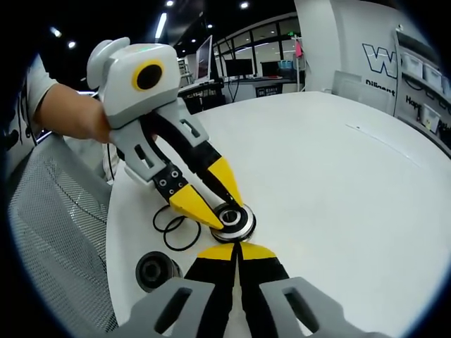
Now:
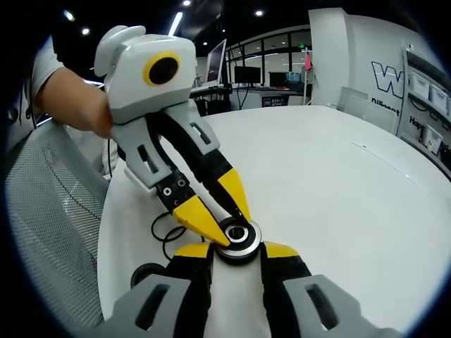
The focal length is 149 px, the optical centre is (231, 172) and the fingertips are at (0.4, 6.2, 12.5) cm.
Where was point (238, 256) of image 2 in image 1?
[231, 238]
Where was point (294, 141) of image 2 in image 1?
[286, 128]
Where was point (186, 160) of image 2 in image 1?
[180, 154]
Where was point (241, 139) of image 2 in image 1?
[234, 130]
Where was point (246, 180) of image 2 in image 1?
[237, 168]
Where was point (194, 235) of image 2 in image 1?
[191, 222]
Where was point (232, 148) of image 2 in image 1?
[225, 140]
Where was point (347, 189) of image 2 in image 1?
[340, 170]
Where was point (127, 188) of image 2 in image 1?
[129, 187]
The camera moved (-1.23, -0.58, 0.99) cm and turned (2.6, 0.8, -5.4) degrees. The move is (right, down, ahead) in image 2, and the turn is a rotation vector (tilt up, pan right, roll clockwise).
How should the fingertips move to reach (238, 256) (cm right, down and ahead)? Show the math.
Same point in image 1: (231, 238)
Lens distortion: noticeable, but triangulation still works here
Without the rotation = (231, 238) rotated by (-2.6, -0.8, 5.4) degrees = (222, 246)
Disparity in x = 222 - 238 = -16 px
Pixels from centre = 222 - 231 = -9 px
Depth = (focal length * move right - pixels from centre * move ahead) / disparity = (149 * (-1.23) - (-9) * 0.99) / (-16) = (-183.27 - (-8.91)) / (-16) = -174.36 / (-16) = 10.9 cm
Right of the camera ≈ 0.5 cm
Down from the camera ≈ 6.8 cm
Offset = (right, down, depth) - fingertips = (0.5, 6.8, 10.9) - (0.4, 6.2, 12.5) = (0.1, 0.6, -1.6) cm
Would closing now pinch that exact spot? yes
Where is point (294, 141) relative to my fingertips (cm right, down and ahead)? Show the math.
Same point in image 1: (286, 128)
Lens distortion: small
Without the rotation = (286, 128) rotated by (-2.6, -0.8, 5.4) degrees = (287, 141)
Disparity in x = 287 - 294 = -7 px, too small to triangulate
Depth ≈ 31.0 cm
Right of the camera ≈ 14.1 cm
Down from the camera ≈ -7.0 cm
Offset = (right, down, depth) - fingertips = (14.1, -7.0, 31.0) - (0.4, 6.2, 12.5) = (13.7, -13.2, 18.5) cm
Would closing now pinch that exact spot? no
